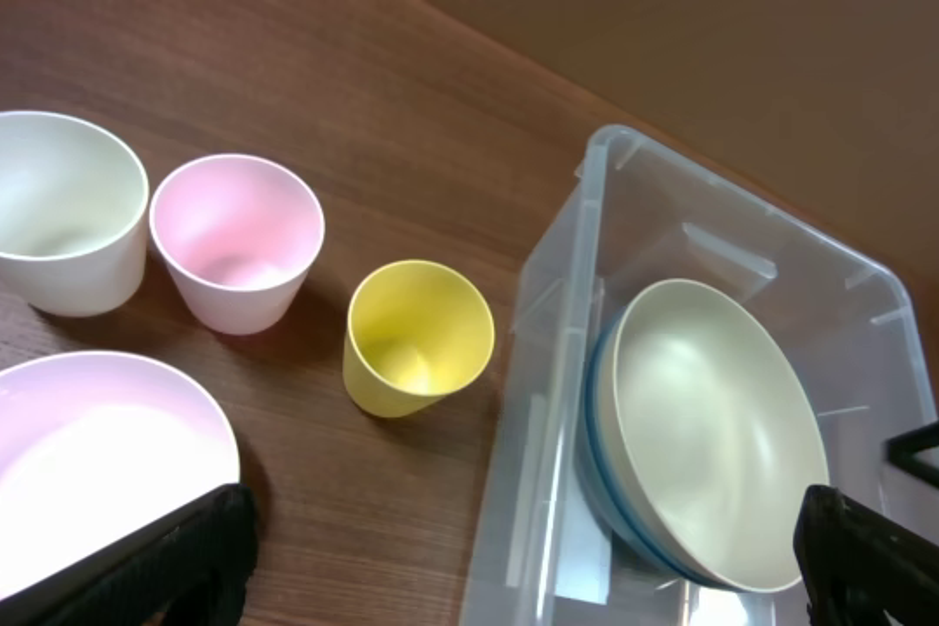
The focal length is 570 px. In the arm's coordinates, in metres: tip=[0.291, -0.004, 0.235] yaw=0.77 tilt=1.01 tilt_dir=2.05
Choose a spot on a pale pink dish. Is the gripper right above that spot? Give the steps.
Pale pink dish: pixel (101, 432)
Where the gripper would land: (325, 577)
Offset right in the picture ≈ -0.118 m
Offset up in the picture ≈ 0.060 m
Picture right, in the arm's axes = (cos(yaw), sin(yaw)) = (cos(0.77), sin(0.77)) = (0.718, 0.696)
Picture up, in the arm's axes = (-sin(yaw), cos(yaw)) = (-0.696, 0.718)
Move = offset right * picture right + offset up * picture up = -0.118 * (0.718, 0.696) + 0.060 * (-0.696, 0.718) = (-0.126, -0.039) m
New position = tip + move = (0.291, -0.004) + (-0.126, -0.039) = (0.165, -0.043) m
Distance to move = sqrt((-0.126)^2 + (-0.039)^2) = 0.132 m
Lined up (within 0.02 m)? 0.132 >= 0.02, so no
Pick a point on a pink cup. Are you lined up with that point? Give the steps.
Pink cup: pixel (237, 216)
Where the gripper would land: (325, 577)
Offset right in the picture ≈ -0.085 m
Offset up in the picture ≈ 0.179 m
Picture right, in the arm's axes = (cos(yaw), sin(yaw)) = (cos(0.77), sin(0.77)) = (0.718, 0.696)
Picture up, in the arm's axes = (-sin(yaw), cos(yaw)) = (-0.696, 0.718)
Move = offset right * picture right + offset up * picture up = -0.085 * (0.718, 0.696) + 0.179 * (-0.696, 0.718) = (-0.186, 0.069) m
New position = tip + move = (0.291, -0.004) + (-0.186, 0.069) = (0.105, 0.065) m
Distance to move = sqrt((-0.186)^2 + 0.069^2) = 0.198 m
Lined up (within 0.02 m)? 0.198 >= 0.02, so no
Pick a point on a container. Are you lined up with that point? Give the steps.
Container: pixel (658, 223)
Where the gripper would land: (325, 577)
Offset right in the picture ≈ 0.168 m
Offset up in the picture ≈ 0.224 m
Picture right, in the arm's axes = (cos(yaw), sin(yaw)) = (cos(0.77), sin(0.77)) = (0.718, 0.696)
Picture up, in the arm's axes = (-sin(yaw), cos(yaw)) = (-0.696, 0.718)
Move = offset right * picture right + offset up * picture up = 0.168 * (0.718, 0.696) + 0.224 * (-0.696, 0.718) = (-0.035, 0.278) m
New position = tip + move = (0.291, -0.004) + (-0.035, 0.278) = (0.256, 0.274) m
Distance to move = sqrt((-0.035)^2 + 0.278^2) = 0.280 m
Lined up (within 0.02 m)? 0.280 >= 0.02, so no
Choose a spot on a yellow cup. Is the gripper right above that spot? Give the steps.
Yellow cup: pixel (418, 348)
Where the gripper would land: (325, 577)
Offset right in the picture ≈ 0.033 m
Offset up in the picture ≈ 0.136 m
Picture right, in the arm's axes = (cos(yaw), sin(yaw)) = (cos(0.77), sin(0.77)) = (0.718, 0.696)
Picture up, in the arm's axes = (-sin(yaw), cos(yaw)) = (-0.696, 0.718)
Move = offset right * picture right + offset up * picture up = 0.033 * (0.718, 0.696) + 0.136 * (-0.696, 0.718) = (-0.071, 0.121) m
New position = tip + move = (0.291, -0.004) + (-0.071, 0.121) = (0.220, 0.117) m
Distance to move = sqrt((-0.071)^2 + 0.121^2) = 0.140 m
Lined up (within 0.02 m)? 0.140 >= 0.02, so no
